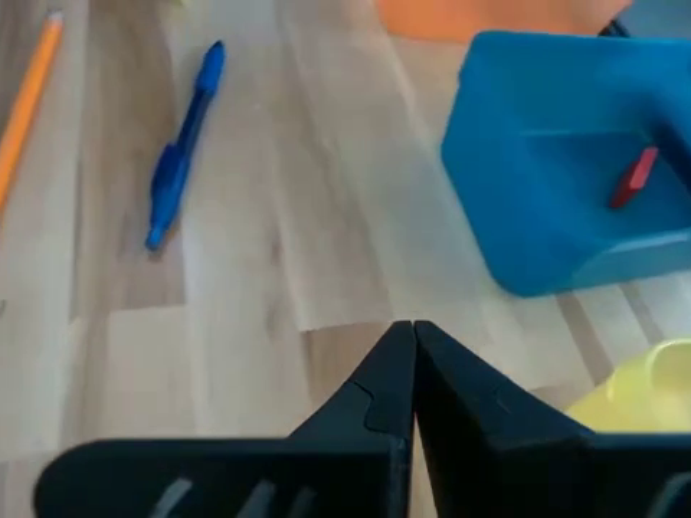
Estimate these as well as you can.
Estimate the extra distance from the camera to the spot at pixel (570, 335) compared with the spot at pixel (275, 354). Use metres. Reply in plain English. The gap is 0.033 m.
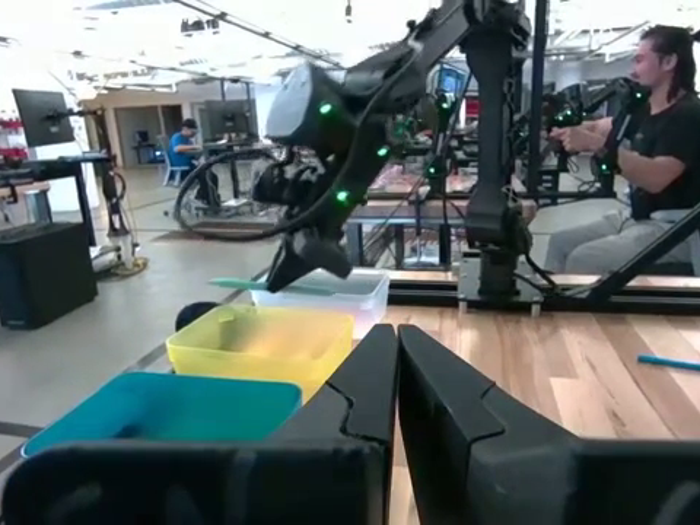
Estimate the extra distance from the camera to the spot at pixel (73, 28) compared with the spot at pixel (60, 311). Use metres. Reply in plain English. The gap is 1.495 m.
